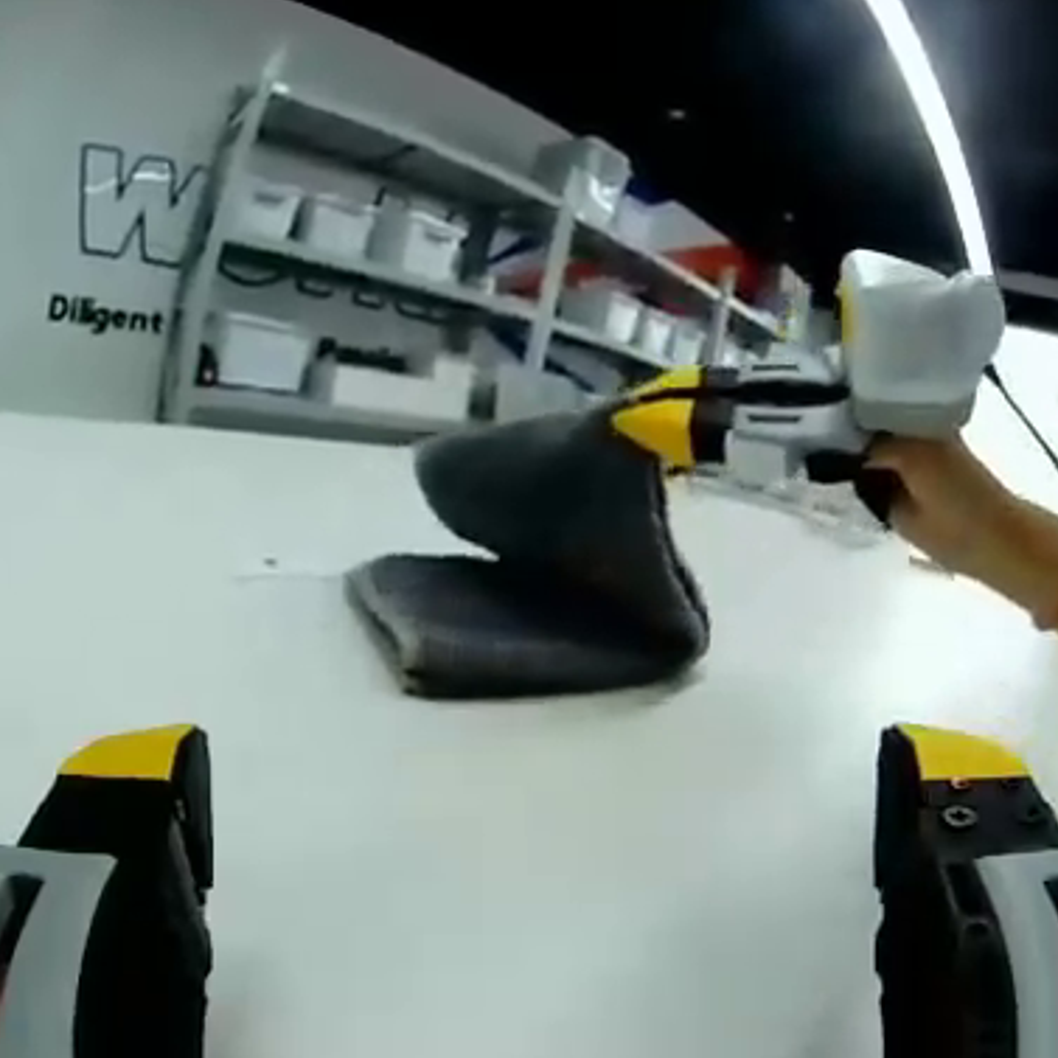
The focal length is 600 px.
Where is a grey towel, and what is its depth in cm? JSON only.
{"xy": [587, 604], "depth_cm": 37.7}
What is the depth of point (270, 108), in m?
1.776
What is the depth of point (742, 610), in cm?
52.7
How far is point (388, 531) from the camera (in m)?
0.553
